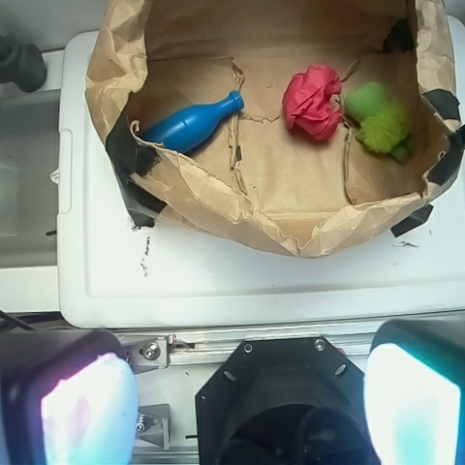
Input: If this image were shown on a transparent display and viewed from its front, is the green fuzzy toy to the left or right of the blue bottle near column 190, row 126?
Output: right
Input: Drawing a vertical divider line midway between the green fuzzy toy and the blue bottle near column 190, row 126, which side of it is the green fuzzy toy on, left or right?
Output: right
